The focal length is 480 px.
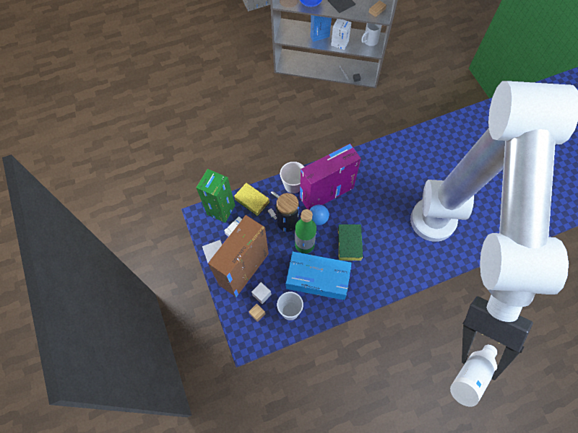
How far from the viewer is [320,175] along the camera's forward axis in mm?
1374

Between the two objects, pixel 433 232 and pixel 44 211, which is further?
pixel 433 232

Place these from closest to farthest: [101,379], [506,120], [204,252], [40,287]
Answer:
[506,120] < [40,287] < [101,379] < [204,252]

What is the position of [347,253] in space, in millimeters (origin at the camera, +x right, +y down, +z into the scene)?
(174, 111, 1449)

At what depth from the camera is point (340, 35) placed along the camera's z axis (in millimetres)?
2353

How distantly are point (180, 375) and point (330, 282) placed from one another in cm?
98.6

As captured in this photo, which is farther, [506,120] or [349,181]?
[349,181]

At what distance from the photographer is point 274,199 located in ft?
5.11

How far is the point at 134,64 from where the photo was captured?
8.835 feet

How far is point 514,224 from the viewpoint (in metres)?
0.87

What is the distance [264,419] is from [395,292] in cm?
89.6

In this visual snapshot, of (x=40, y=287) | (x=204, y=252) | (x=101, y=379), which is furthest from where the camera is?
(x=204, y=252)

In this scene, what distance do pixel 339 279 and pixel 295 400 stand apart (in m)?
0.84

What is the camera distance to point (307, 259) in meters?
1.41

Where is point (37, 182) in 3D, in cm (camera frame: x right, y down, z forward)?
(-60.4, -8.2, 115.9)

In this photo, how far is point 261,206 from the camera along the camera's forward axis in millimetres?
1516

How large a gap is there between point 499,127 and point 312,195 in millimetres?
654

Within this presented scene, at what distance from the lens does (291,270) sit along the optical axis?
4.590 feet

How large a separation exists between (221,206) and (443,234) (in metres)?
0.68

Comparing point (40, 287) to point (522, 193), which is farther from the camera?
point (40, 287)

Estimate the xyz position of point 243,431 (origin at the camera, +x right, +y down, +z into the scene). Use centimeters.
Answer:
(-18.1, 86.3, 194.1)

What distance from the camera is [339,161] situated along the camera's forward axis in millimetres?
1392

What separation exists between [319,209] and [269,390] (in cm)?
92.8
